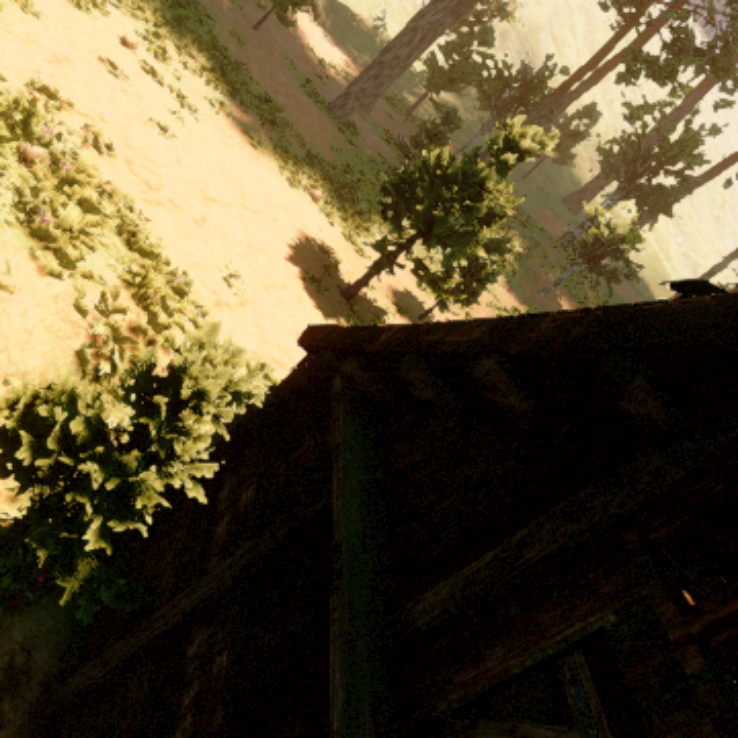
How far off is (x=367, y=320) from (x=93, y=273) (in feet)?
30.4

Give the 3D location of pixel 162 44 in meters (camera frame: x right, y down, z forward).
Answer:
(-5.69, -8.95, 16.58)

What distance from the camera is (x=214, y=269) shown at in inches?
447

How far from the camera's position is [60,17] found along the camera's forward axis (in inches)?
504

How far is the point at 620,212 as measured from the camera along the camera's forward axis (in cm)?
5248

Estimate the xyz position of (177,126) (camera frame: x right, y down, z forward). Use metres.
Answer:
(-4.41, -5.59, 14.10)

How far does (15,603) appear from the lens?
6612mm

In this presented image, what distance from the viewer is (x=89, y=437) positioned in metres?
5.19

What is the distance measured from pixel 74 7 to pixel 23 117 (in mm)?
6743

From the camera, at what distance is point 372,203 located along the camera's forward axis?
24.3 meters

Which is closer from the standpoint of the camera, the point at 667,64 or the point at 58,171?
the point at 58,171

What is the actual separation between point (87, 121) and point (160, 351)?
4.92m

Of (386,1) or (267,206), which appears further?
(386,1)

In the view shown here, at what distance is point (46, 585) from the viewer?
6687mm

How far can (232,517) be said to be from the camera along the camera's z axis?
245 inches

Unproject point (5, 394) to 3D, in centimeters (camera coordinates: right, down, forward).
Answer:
(-401, 24, 713)

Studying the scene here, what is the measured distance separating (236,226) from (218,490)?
761cm

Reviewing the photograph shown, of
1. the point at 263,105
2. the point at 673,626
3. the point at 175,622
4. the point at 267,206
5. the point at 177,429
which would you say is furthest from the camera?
the point at 263,105

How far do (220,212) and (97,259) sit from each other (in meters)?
4.60

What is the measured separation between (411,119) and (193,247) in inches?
1042

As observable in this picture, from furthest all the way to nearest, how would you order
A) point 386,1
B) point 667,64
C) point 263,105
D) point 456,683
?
1. point 386,1
2. point 667,64
3. point 263,105
4. point 456,683

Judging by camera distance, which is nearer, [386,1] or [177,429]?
[177,429]

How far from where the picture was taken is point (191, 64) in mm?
17702
